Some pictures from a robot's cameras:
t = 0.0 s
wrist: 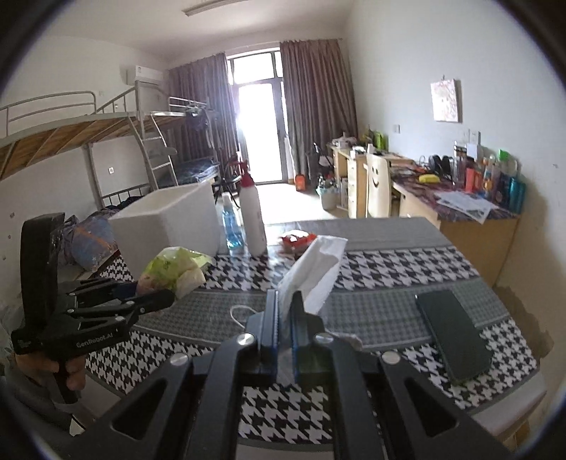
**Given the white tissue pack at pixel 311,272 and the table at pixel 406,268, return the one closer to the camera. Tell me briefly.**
It looks like the white tissue pack is nearer.

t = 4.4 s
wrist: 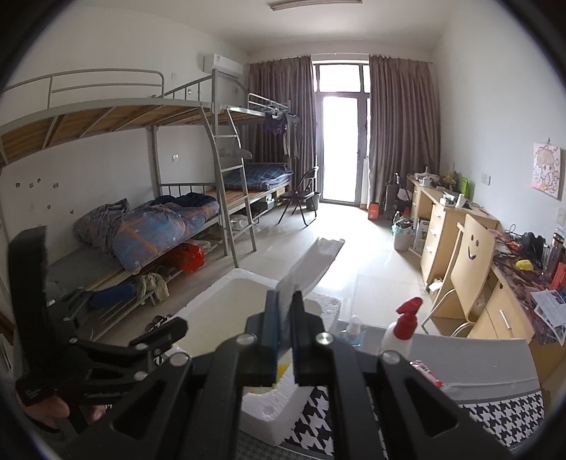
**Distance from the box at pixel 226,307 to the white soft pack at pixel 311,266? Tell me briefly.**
About 20.4 cm, straight-line.

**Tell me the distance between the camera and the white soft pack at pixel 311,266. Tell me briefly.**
14.0 cm, roughly.

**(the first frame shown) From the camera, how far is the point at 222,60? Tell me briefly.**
Looks like 275.4 cm.

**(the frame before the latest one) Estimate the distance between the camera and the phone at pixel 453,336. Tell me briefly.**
It's roughly 20.3 cm from the lens.

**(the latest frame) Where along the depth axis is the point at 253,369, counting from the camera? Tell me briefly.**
It's roughly 6.4 cm from the lens.

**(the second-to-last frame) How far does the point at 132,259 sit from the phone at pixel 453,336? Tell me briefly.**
~56.4 cm

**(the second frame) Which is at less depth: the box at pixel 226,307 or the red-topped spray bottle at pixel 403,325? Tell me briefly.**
Should be the red-topped spray bottle.

